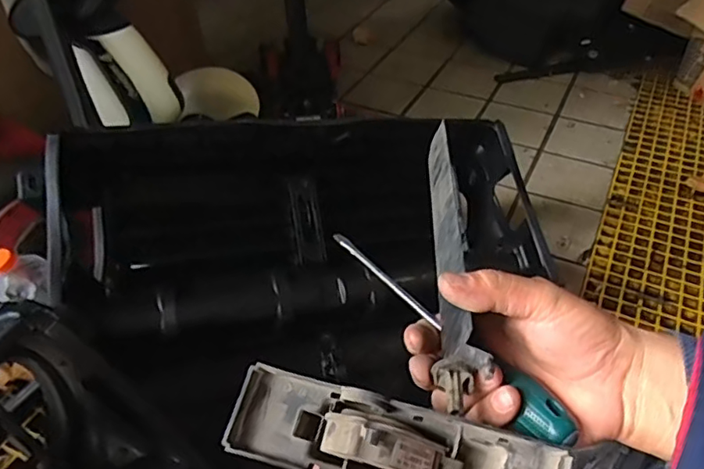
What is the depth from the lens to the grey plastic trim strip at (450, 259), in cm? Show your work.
Opposite edges: (445, 121), (450, 414)
Physical size across the view ≈ 22.0 cm
Apparent size = √((450 − 445)² + (414 − 121)²) = 293 px
Focal length ≈ 570 px
Distance from the camera = focal length × physical size / apparent size = 570 × 22.0 / 293 = 42.8 cm
